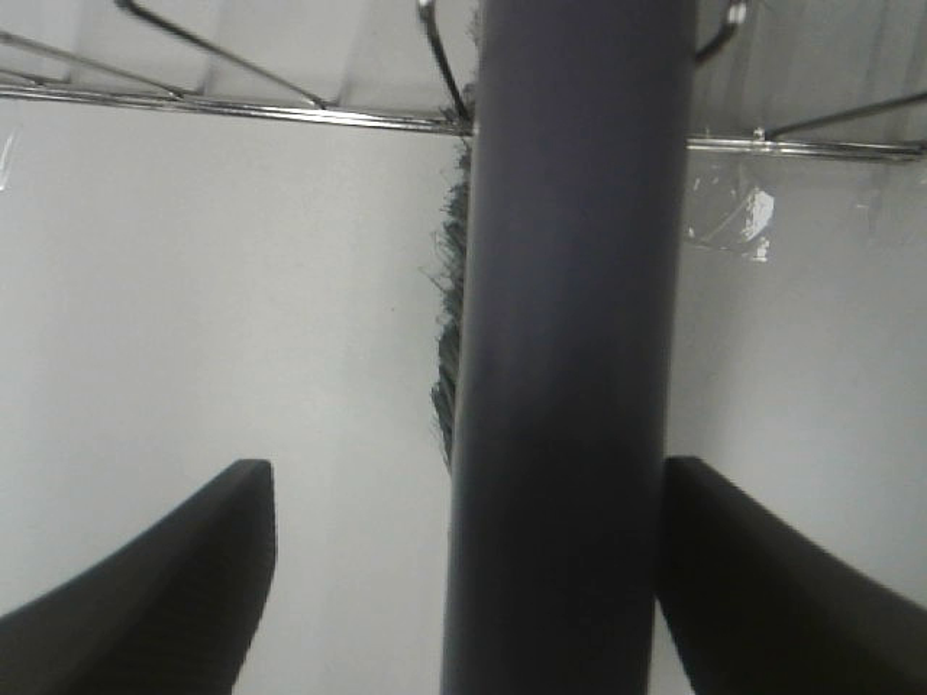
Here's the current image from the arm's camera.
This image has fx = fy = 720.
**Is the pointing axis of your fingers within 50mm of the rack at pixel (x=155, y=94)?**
no

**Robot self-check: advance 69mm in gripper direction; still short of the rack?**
yes

